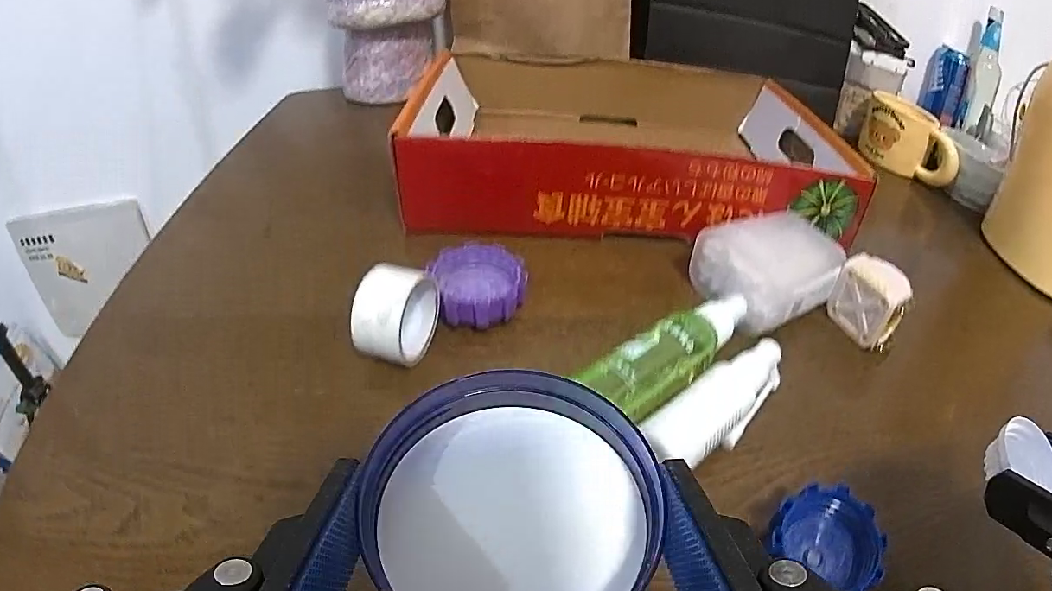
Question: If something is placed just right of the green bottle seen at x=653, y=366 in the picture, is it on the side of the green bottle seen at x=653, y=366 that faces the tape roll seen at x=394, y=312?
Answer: No

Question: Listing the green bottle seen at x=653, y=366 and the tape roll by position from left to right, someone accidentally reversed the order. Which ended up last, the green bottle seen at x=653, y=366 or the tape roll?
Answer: The tape roll

